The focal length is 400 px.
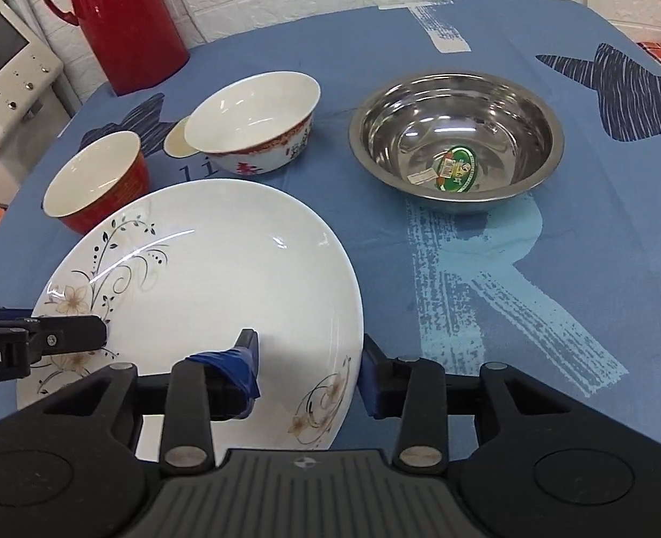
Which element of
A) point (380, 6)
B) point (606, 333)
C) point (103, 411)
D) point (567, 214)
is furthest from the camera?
point (380, 6)

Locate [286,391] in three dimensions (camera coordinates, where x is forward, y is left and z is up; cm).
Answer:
(14.7, 1.6, -4.7)

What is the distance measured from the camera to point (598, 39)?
1.241ft

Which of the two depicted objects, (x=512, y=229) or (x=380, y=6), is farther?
(x=380, y=6)

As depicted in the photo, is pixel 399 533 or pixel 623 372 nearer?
pixel 399 533

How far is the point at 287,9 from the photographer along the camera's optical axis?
1.780ft

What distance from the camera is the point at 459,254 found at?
0.805 ft

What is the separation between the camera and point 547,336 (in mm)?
201

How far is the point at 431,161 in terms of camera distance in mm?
294

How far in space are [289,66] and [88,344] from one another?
40.5cm

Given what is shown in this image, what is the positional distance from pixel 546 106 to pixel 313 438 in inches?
10.40

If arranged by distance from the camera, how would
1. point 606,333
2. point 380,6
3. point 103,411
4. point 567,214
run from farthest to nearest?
1. point 380,6
2. point 567,214
3. point 606,333
4. point 103,411

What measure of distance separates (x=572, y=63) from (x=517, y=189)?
289 millimetres

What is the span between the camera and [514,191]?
20.5 centimetres

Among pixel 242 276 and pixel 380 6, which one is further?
pixel 380 6

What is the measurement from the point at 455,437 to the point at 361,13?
0.58 m

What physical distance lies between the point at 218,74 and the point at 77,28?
1.176ft

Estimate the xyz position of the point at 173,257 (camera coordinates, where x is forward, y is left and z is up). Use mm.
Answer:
(188, 77, 5)

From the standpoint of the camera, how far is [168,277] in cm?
18.6

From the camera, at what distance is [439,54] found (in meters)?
0.40

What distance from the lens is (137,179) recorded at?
30.4 cm

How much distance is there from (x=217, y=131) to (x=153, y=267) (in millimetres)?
187

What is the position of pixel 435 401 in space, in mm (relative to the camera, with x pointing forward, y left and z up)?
(77, -21, -27)
